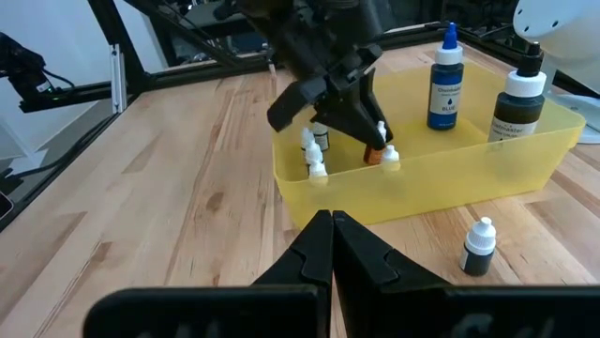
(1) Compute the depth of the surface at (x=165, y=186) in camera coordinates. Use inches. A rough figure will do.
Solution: 15 inches
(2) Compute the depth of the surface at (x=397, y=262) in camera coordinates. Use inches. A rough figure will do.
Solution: 3 inches
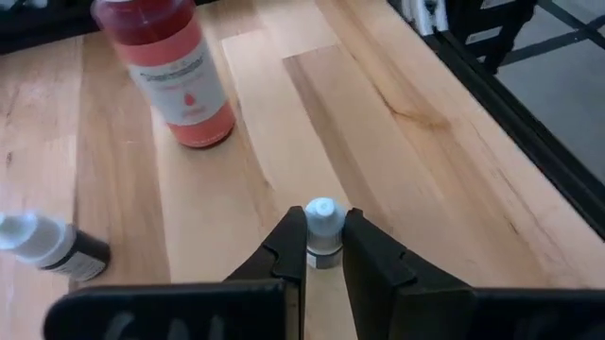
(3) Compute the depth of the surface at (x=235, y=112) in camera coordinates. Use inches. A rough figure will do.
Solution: 7 inches
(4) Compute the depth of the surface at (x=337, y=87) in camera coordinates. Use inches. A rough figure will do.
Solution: 8 inches
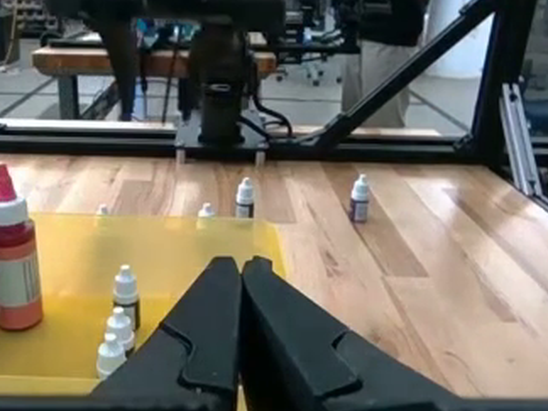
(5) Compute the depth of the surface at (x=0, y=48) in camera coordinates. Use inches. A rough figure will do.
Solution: 168 inches
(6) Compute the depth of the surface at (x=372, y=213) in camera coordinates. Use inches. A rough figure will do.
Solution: 24 inches
